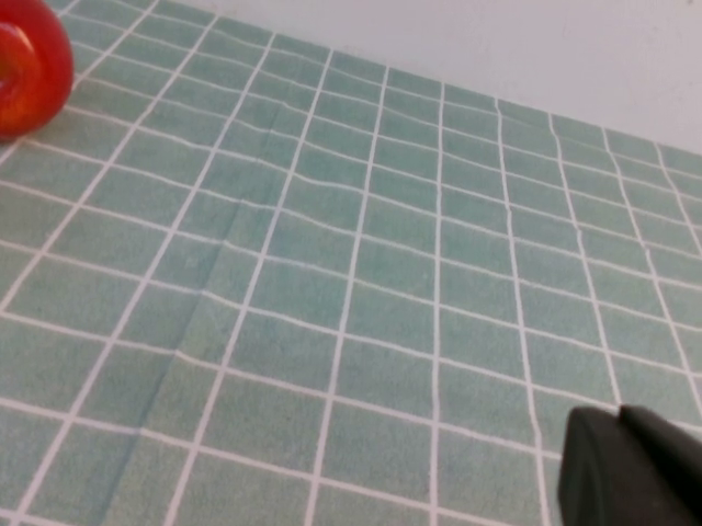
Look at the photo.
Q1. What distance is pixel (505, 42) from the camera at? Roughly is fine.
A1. 0.51m.

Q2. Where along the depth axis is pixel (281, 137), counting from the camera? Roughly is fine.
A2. 0.41m.

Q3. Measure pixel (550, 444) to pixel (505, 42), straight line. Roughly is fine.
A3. 0.33m.

